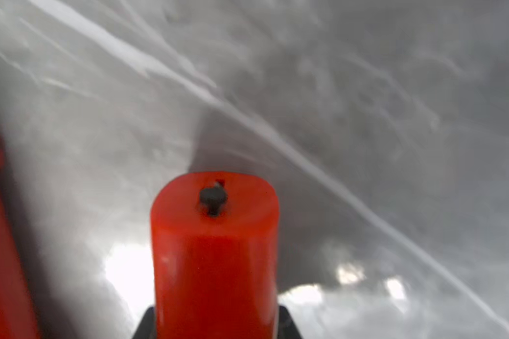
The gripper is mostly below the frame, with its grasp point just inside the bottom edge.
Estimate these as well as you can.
**Question:** How far would the fingers have to move in a straight line to touch the small red flashlight at (213,258), in centimetres?
**Answer:** 4.1 centimeters

